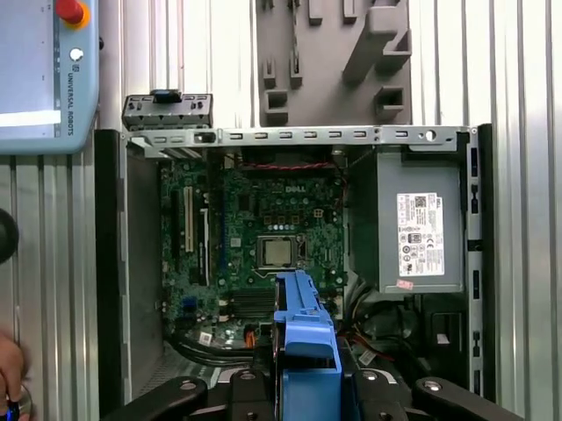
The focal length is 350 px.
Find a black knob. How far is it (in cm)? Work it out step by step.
Location: (9, 227)
Endpoints: (9, 215), (9, 258)
Apparent size = 258 - 215 = 43 px
Physical size ≈ 6.0 cm
Distance from the camera = focal length × physical size / apparent size = 350 × 6.0 / 43 = 48.8 cm
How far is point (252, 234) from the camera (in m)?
0.464
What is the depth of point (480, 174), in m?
0.314
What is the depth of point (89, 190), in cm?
48.3
